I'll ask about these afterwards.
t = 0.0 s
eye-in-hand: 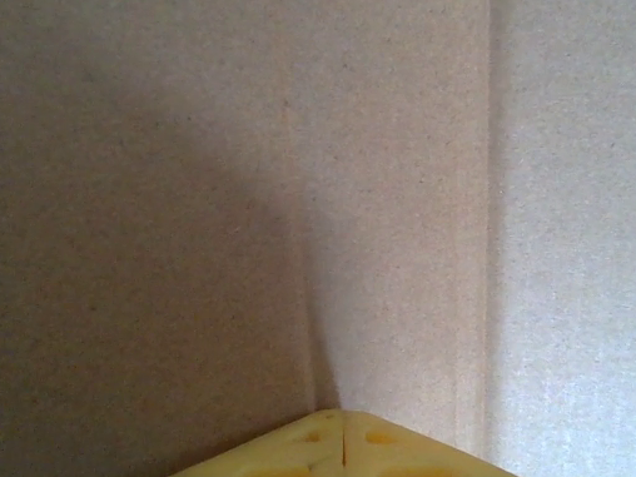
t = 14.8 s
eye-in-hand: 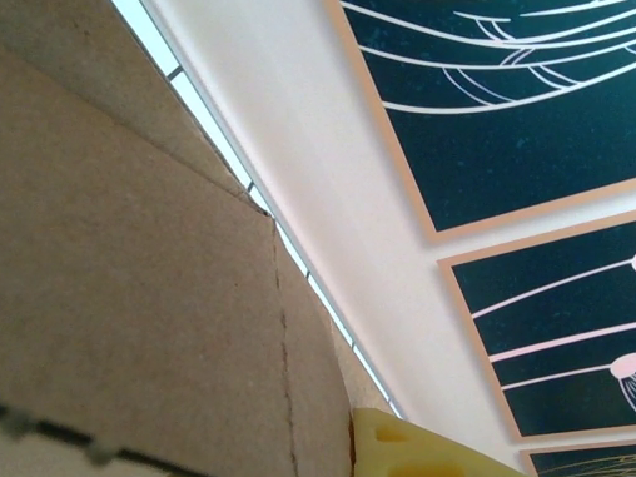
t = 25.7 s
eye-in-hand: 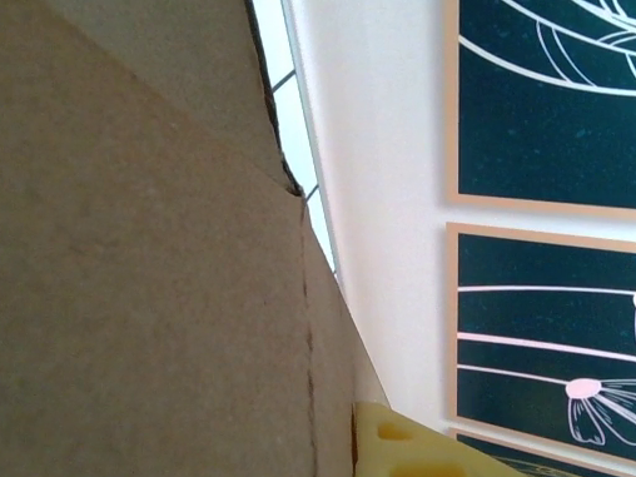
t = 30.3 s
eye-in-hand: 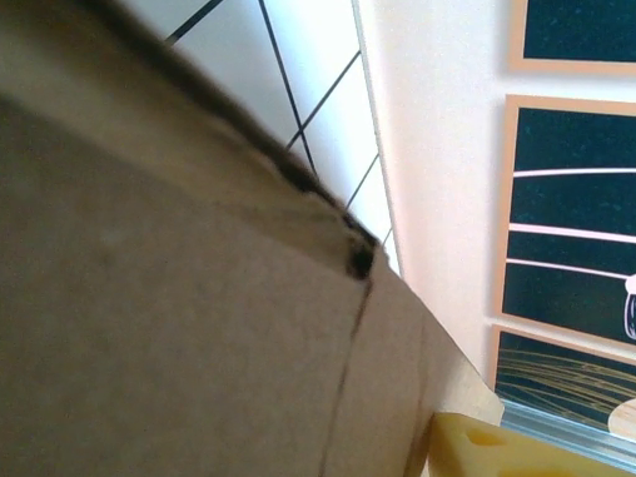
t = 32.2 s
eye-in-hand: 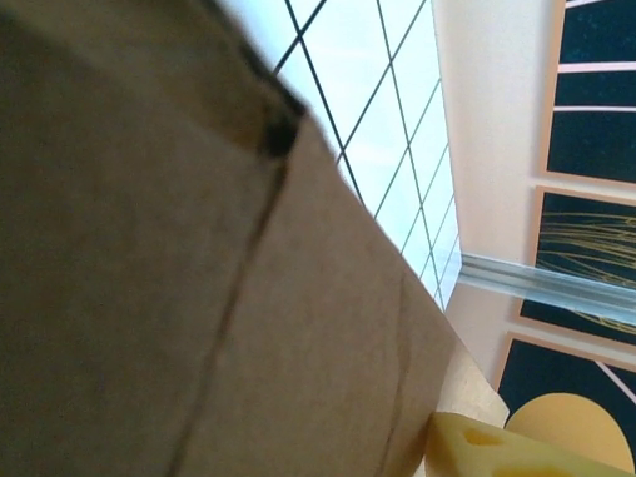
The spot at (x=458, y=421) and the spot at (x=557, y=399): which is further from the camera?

spot at (x=557, y=399)

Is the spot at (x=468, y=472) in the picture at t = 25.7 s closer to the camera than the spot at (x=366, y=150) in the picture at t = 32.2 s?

Yes.

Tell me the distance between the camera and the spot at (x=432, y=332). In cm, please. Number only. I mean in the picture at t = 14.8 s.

53.1

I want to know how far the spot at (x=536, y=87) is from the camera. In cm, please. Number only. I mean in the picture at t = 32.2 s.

54.0

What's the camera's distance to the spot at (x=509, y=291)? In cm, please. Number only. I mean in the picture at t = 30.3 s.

58.2

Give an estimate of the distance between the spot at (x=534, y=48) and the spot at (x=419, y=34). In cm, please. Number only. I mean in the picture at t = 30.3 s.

8.6

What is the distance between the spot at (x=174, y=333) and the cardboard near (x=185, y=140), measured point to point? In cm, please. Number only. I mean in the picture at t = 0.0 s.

2.9

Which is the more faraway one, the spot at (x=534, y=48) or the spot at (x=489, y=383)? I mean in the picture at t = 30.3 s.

spot at (x=489, y=383)

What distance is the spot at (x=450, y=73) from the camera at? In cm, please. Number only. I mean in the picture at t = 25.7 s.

36.8

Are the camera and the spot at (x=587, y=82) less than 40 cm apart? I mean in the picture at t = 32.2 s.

No.

